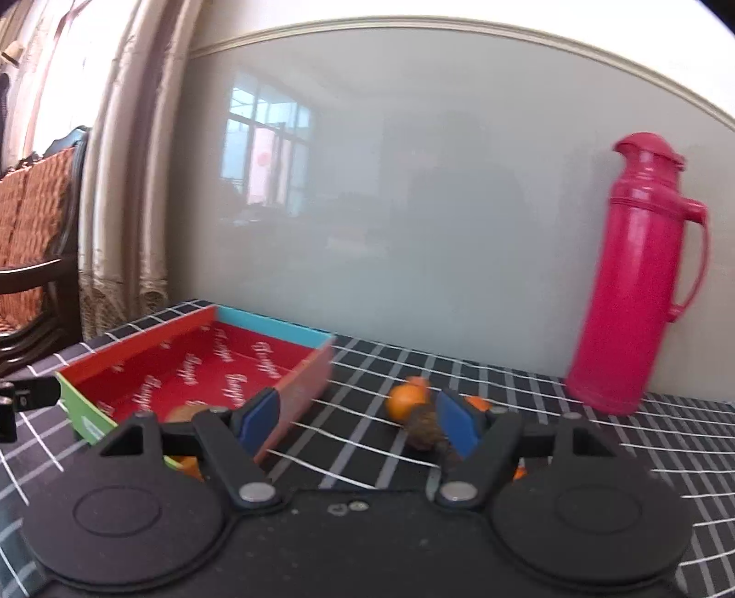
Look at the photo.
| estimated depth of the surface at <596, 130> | 38.0 centimeters. |
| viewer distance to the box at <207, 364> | 38.1 centimeters. |
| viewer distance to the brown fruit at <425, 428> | 28.2 centimeters. |
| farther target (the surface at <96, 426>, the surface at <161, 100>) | The surface at <161, 100>. |
